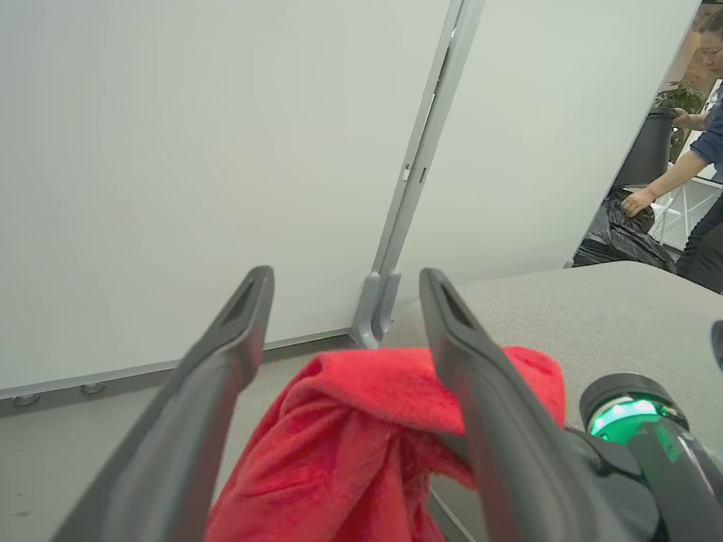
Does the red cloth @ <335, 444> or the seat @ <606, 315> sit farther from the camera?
The seat

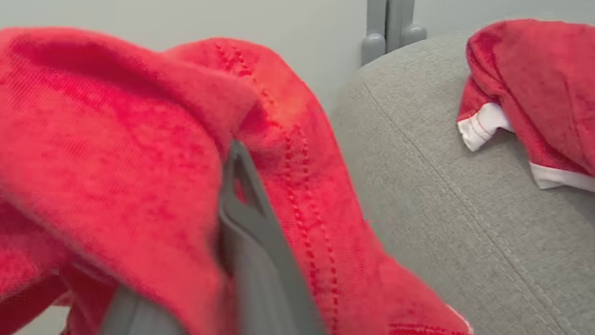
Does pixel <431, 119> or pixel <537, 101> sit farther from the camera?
Pixel <431, 119>

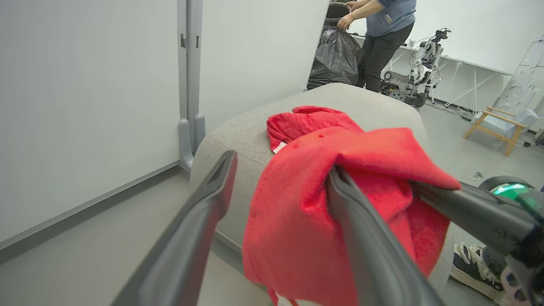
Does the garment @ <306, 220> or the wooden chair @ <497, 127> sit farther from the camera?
The wooden chair

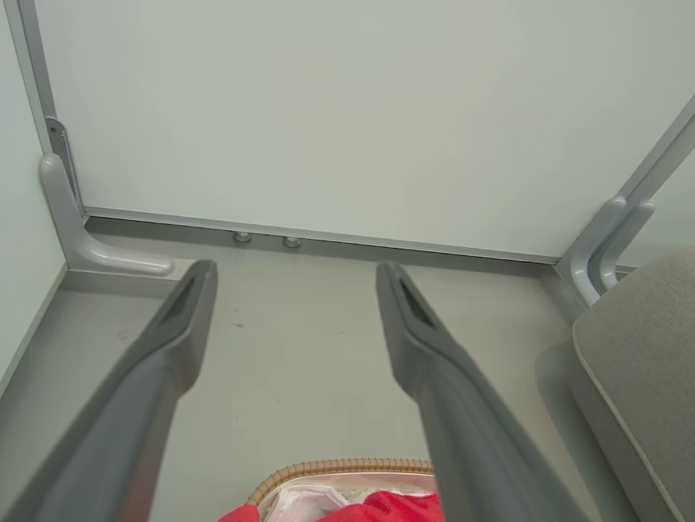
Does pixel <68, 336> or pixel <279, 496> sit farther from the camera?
Pixel <68, 336>

